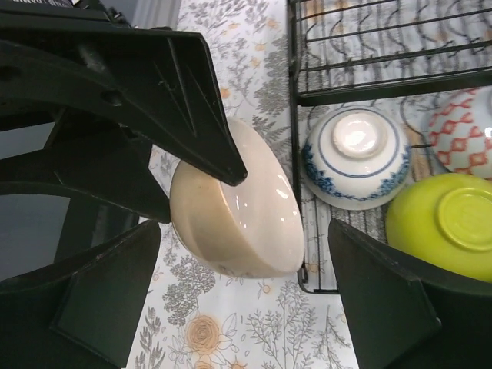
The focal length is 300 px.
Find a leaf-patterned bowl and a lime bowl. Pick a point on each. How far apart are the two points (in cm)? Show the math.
Leaf-patterned bowl: pixel (356, 150), depth ≈ 28.1 cm
Lime bowl: pixel (440, 217), depth ≈ 24.3 cm
Gap across the image ≈ 8.0 cm
Depth gap = 28.1 - 24.3 = 3.8 cm
Distance = √(gap across the image² + depth gap²) = √(8.0² + 3.8²) = 8.9 cm
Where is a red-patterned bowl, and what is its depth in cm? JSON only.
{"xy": [458, 134], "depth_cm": 28.5}
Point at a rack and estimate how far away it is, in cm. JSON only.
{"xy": [400, 54], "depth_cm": 38.5}
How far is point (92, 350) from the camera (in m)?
0.085
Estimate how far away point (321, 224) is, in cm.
34.6
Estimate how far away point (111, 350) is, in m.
0.096
